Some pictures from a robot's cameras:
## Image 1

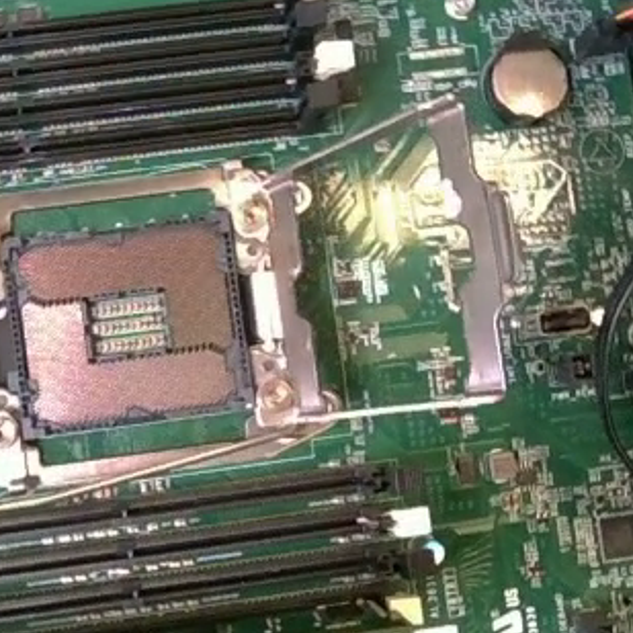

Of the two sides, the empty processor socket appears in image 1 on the left.
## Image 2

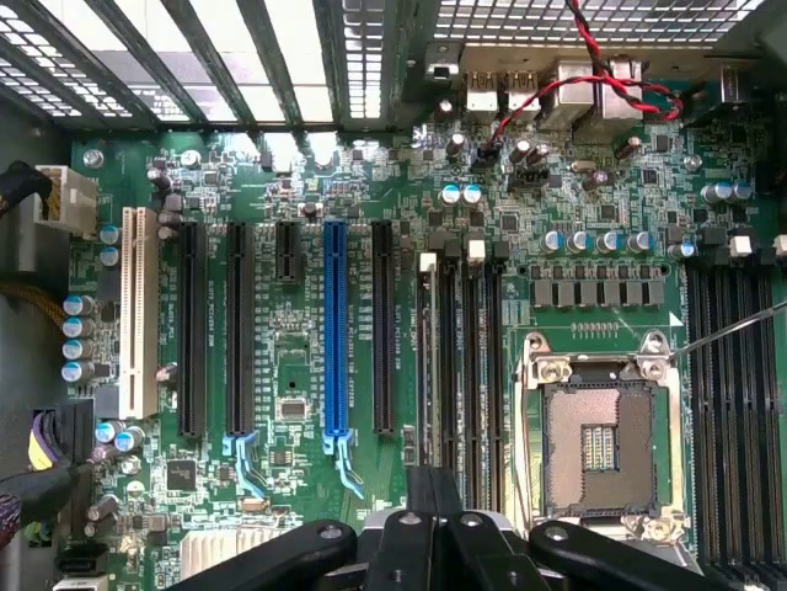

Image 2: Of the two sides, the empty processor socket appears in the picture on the right.
